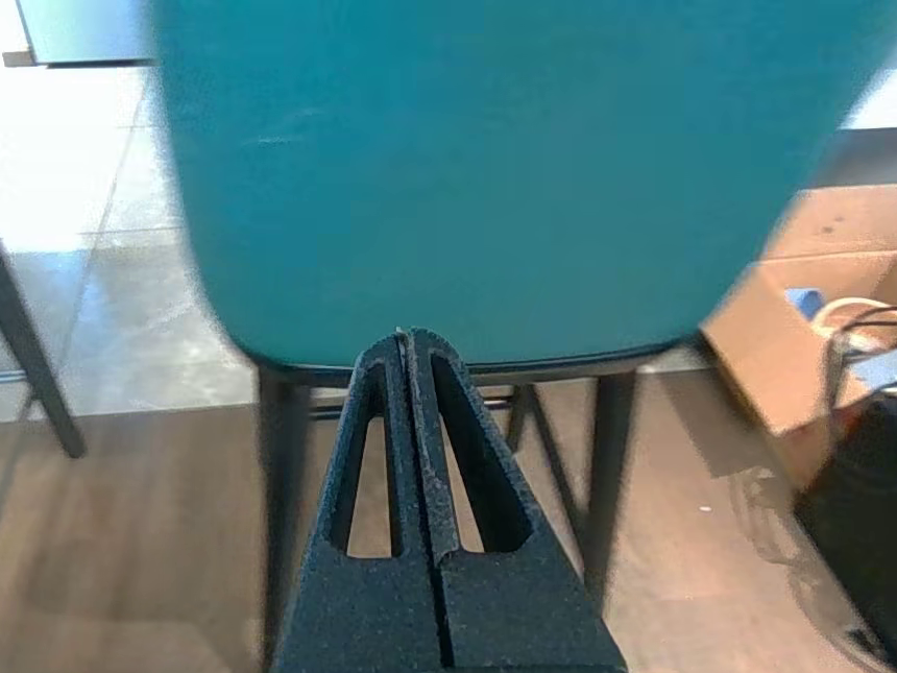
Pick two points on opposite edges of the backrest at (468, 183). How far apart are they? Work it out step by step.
Physical size ≈ 32.1 cm
Edges: (179, 183), (802, 183)
Apparent size = 802 - 179 = 623 px
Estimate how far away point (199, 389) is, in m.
1.197
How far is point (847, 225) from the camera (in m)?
1.070
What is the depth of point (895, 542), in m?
0.822
